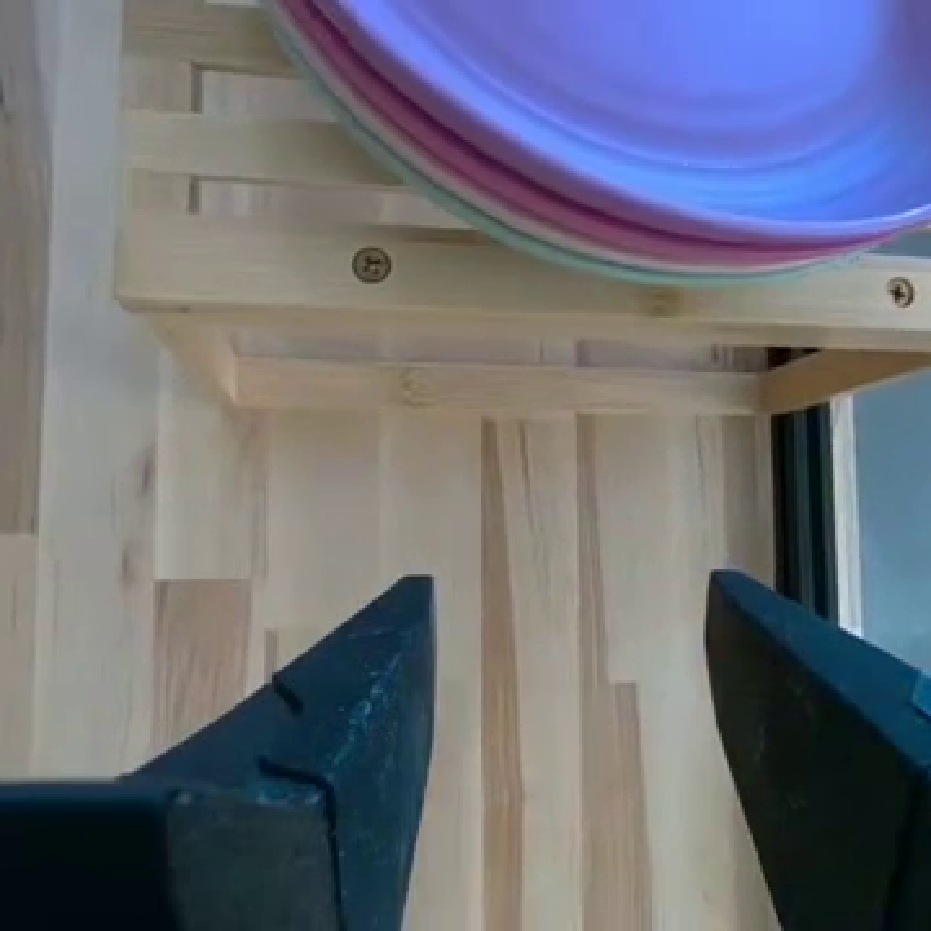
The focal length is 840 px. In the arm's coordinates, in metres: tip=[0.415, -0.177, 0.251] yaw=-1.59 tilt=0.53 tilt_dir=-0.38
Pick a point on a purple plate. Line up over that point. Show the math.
Purple plate: pixel (743, 120)
Where the gripper would land: (399, 587)
Error right in the image: about 0.048 m
Error up in the image: about 0.096 m
Image right, in the arm's axes = (cos(yaw), sin(yaw)) = (cos(-1.59), sin(-1.59)) = (-0.019, -1.000)
Image up, in the arm's axes = (-sin(yaw), cos(yaw)) = (1.000, -0.019)
Move = error right * image right + error up * image up = 0.048 * (-0.019, -1.000) + 0.096 * (1.000, -0.019) = (0.095, -0.050) m
Goal = tip + move = (0.415, -0.177) + (0.095, -0.050) = (0.510, -0.227) m
Distance to move = sqrt(0.095^2 + (-0.050)^2) = 0.107 m
Lined up to begin with (within 0.02 m)? 0.107 >= 0.02, so no
